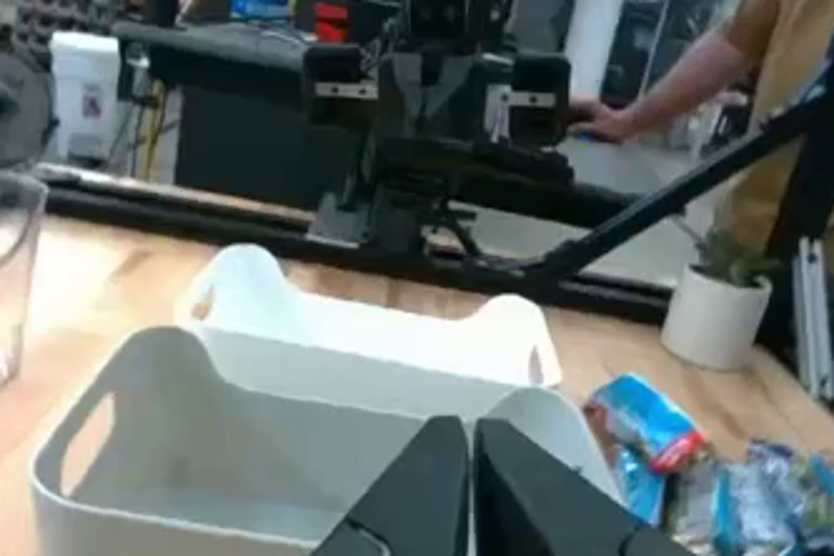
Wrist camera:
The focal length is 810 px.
> Where is the white bin seen at 123,549 vertically relative to where my hand is pointing, in the wrist camera image?
Target offset 9.1 centimetres down.
> I'd like the distance from the camera to the white bin seen at 123,549.
23.6 centimetres or so.
> In which direction and by how much should the end effector translate sideways to align with the white bin seen at 123,549?
About 9.0 centimetres left.
